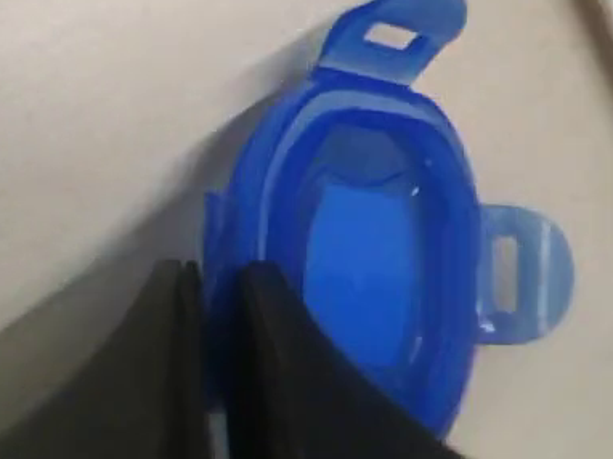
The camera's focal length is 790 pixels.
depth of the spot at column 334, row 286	16.1 cm
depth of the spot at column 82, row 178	14.4 cm
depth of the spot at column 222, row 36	15.8 cm
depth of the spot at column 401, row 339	17.0 cm
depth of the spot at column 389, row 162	16.7 cm
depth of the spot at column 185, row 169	15.5 cm
